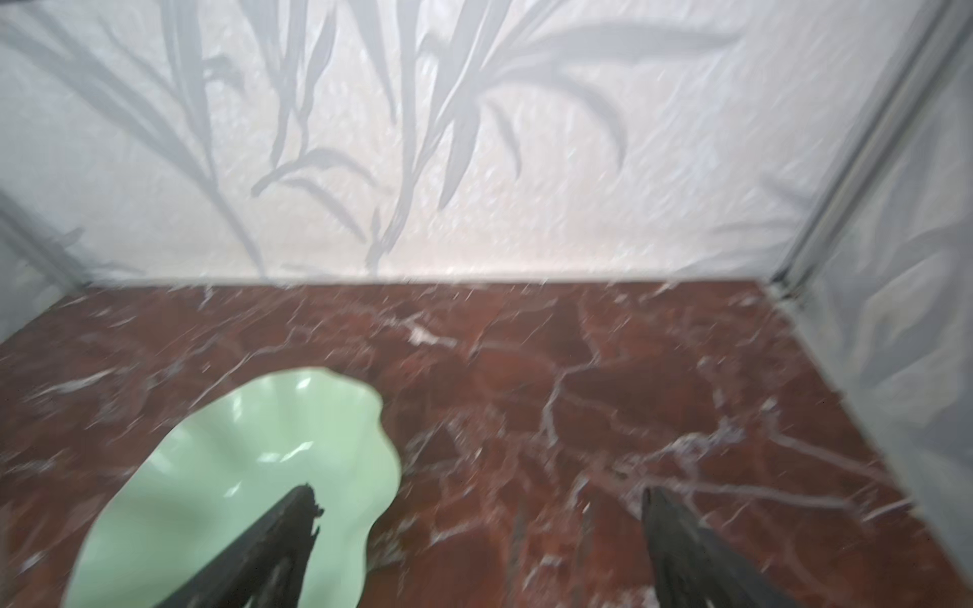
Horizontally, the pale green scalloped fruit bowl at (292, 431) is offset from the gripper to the left.
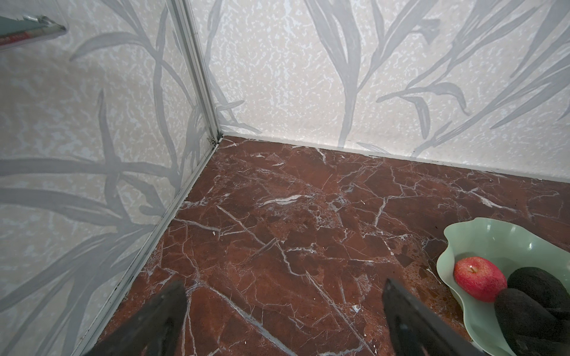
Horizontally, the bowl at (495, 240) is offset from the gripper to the right.
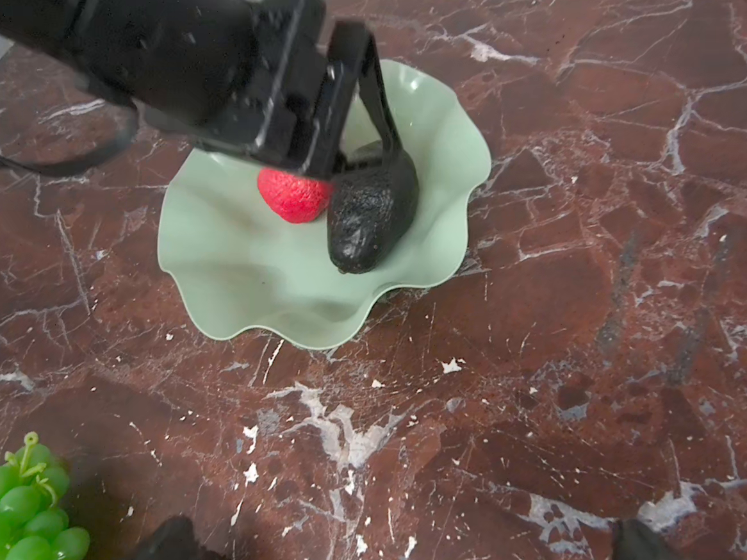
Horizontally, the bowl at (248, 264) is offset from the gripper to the left.
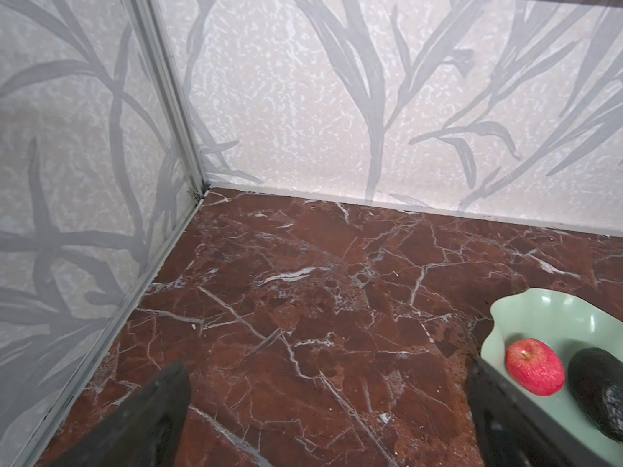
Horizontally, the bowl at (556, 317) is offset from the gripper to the right.
